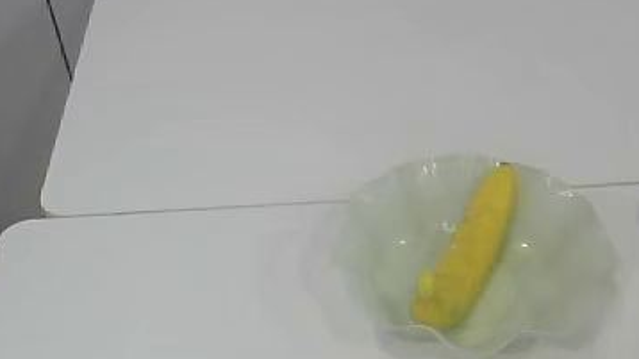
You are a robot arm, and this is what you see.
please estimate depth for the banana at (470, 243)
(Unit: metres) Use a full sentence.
The banana at (470, 243) lies at roughly 0.705 metres from the camera.

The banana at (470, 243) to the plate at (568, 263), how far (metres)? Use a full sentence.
The 3D distance between the banana at (470, 243) and the plate at (568, 263) comes to 0.087 metres.

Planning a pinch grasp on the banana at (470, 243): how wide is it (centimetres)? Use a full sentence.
The real width of the banana at (470, 243) is roughly 3.9 centimetres.

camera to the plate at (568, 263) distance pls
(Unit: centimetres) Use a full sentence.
The camera sees the plate at (568, 263) at a depth of 72.1 centimetres.

